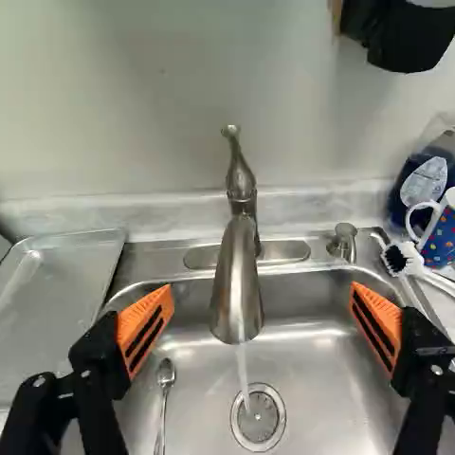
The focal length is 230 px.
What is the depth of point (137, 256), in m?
0.467
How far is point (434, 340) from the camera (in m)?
0.109
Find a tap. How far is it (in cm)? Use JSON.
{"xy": [236, 305], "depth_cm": 19.5}
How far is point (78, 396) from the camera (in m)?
0.093
